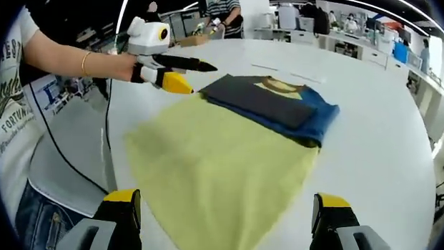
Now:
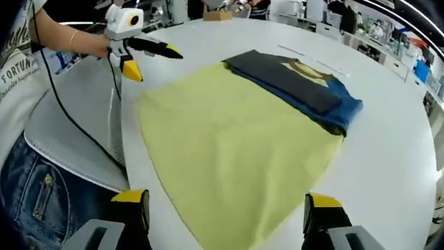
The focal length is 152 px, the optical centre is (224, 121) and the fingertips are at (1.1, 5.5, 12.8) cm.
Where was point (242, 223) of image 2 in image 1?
[225, 243]
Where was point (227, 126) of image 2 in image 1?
[206, 157]
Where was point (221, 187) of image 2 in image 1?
[204, 213]
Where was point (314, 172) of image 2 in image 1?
[290, 189]
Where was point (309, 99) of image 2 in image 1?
[282, 116]
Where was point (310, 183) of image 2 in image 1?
[287, 200]
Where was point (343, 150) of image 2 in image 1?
[319, 161]
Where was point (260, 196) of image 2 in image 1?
[239, 218]
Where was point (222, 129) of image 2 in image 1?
[201, 160]
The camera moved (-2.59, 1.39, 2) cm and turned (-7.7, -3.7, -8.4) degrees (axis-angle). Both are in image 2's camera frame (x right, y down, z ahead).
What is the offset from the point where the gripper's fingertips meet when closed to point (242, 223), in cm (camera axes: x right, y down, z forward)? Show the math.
In image 1: (225, 243)
Lens distortion: too large to triangulate
Depth by eye ≈ 12.9 cm
Right of the camera ≈ 1.9 cm
Down from the camera ≈ 10.4 cm
From the fingertips = (right, down, depth) - fingertips = (1.9, 10.4, 12.9) - (1.1, 5.5, 12.8) = (0.8, 4.9, 0.1) cm
If I closed now, would that point be between the fingertips? no
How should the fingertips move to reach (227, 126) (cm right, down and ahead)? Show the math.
In image 1: (206, 157)
Lens distortion: too large to triangulate
Depth by eye ≈ 22.5 cm
Right of the camera = (x - centre x) · depth / focal length = (227 - 224) · 22.5 / 152 = 0.4 cm
Down from the camera = (y - centre y) · depth / focal length = (126 - 121) · 22.5 / 152 = 0.7 cm
From the fingertips = (right, down, depth) - fingertips = (0.4, 0.7, 22.5) - (1.1, 5.5, 12.8) = (-0.7, -4.8, 9.7) cm
If I closed now, would that point be between the fingertips? no
